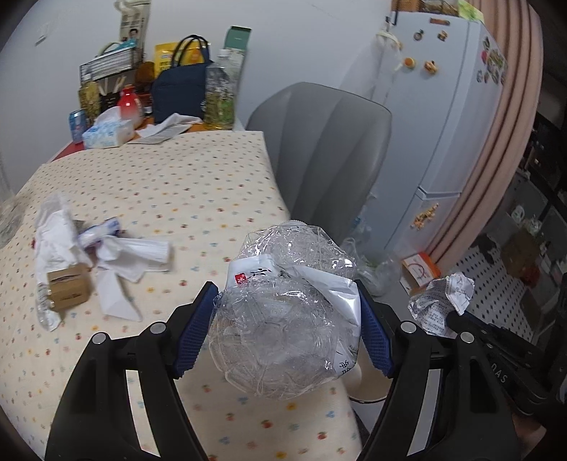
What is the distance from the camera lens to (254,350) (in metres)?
0.09

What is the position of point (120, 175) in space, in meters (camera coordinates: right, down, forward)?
(-0.315, -0.105, 0.335)

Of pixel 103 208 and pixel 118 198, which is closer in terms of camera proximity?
pixel 103 208

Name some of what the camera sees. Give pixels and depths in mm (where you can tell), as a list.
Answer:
- small cardboard box (68, 286)
- table (196, 184): 341 mm
- clear wrapper (45, 310)
- refrigerator (455, 115): 577 mm

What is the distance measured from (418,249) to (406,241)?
255mm

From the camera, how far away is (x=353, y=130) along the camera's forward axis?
527 millimetres

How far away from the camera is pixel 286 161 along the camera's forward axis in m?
0.70

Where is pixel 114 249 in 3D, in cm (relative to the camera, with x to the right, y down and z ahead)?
(-16.1, 1.9, 16.5)

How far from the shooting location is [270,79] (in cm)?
82.7

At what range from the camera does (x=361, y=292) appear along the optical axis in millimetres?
99

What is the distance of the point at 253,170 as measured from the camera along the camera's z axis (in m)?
0.40

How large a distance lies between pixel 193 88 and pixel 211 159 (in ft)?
0.99

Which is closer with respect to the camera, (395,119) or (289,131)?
(289,131)

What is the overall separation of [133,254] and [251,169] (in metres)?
0.27

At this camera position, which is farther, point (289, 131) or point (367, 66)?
point (367, 66)

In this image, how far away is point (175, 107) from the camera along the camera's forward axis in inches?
20.57

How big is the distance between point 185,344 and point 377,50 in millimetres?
1294

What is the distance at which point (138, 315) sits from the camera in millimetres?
169
